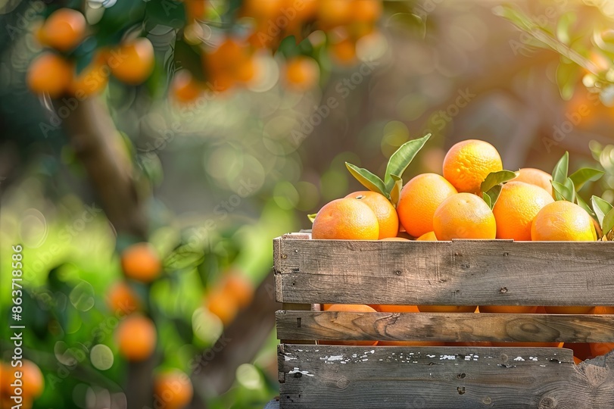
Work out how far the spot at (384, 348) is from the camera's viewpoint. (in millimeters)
roughly 1136 millimeters
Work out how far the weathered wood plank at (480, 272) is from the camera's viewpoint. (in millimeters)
roughly 1114 millimeters
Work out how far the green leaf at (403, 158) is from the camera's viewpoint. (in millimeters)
roughly 1239 millimeters
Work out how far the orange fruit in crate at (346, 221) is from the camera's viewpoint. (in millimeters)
roughly 1141 millimeters
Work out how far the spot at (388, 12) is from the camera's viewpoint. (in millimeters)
roughly 1772 millimeters
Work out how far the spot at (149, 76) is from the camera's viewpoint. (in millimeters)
roughly 1679 millimeters
